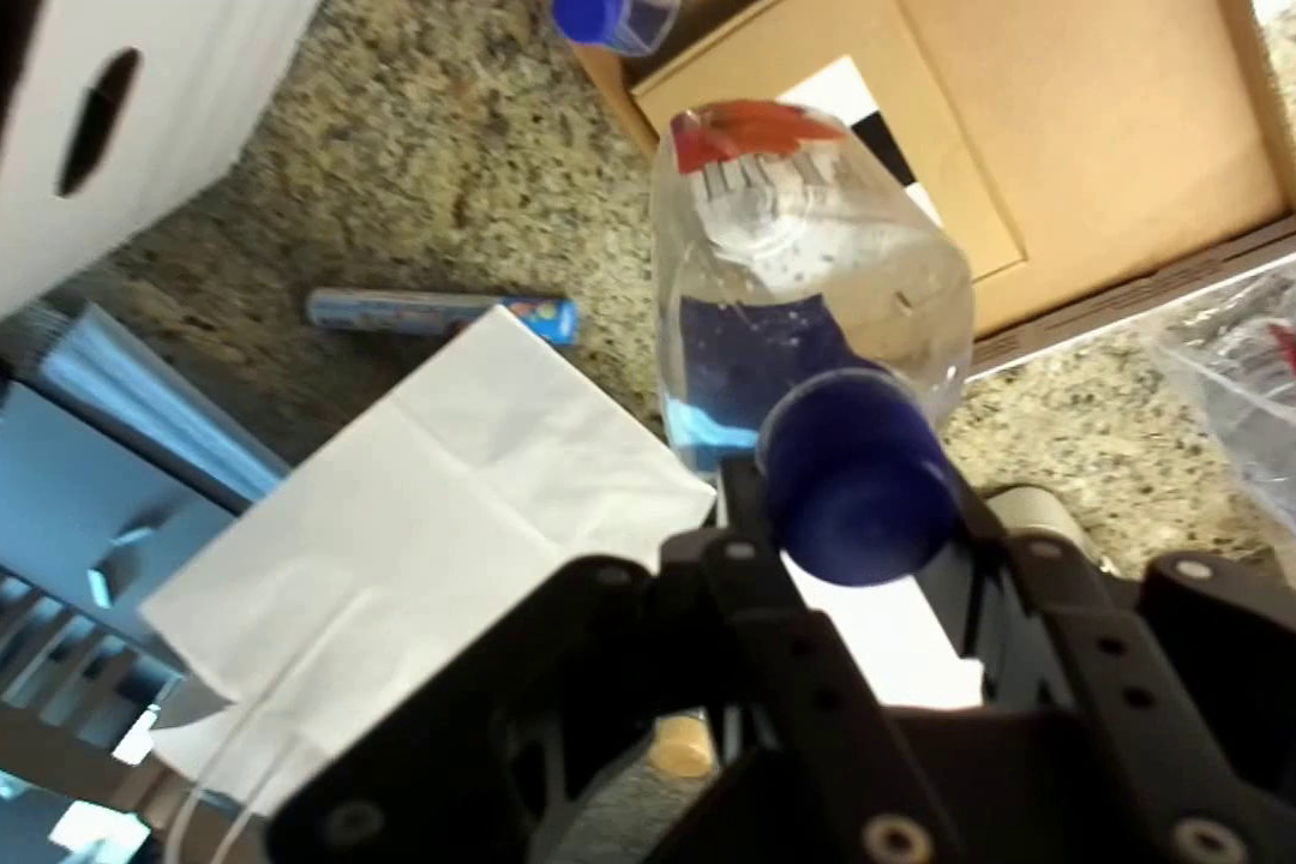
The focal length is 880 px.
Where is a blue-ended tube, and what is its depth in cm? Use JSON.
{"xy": [426, 315], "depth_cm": 70.2}
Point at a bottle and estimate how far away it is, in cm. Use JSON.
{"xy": [813, 263], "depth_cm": 18.7}
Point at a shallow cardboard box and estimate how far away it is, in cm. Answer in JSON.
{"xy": [1123, 132], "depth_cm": 53.5}
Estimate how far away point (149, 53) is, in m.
0.443
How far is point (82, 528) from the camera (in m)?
0.805
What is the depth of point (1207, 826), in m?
0.071
